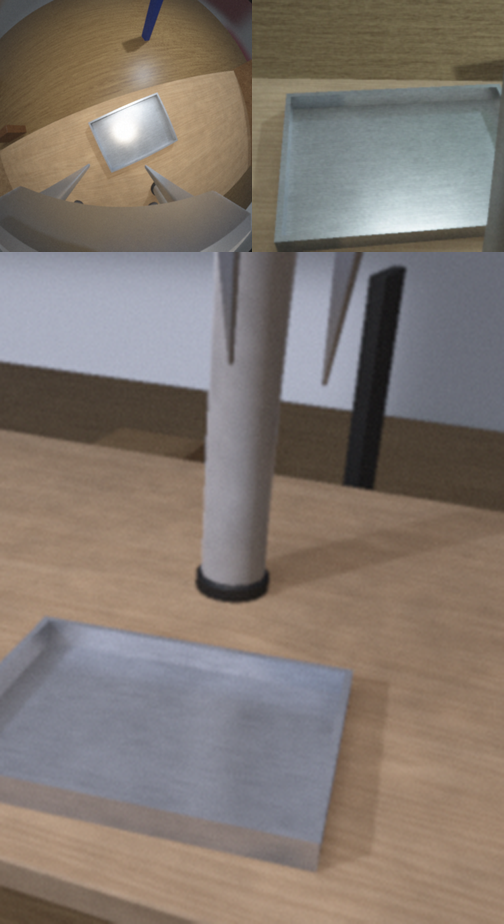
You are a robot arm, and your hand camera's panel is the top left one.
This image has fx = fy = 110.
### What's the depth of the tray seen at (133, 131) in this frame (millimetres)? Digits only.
465

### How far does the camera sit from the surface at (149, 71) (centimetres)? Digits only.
131

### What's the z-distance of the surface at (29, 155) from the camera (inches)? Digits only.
17

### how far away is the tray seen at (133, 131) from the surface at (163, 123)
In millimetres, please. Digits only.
143

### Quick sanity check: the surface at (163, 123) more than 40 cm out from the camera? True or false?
true

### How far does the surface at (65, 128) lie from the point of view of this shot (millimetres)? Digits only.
449

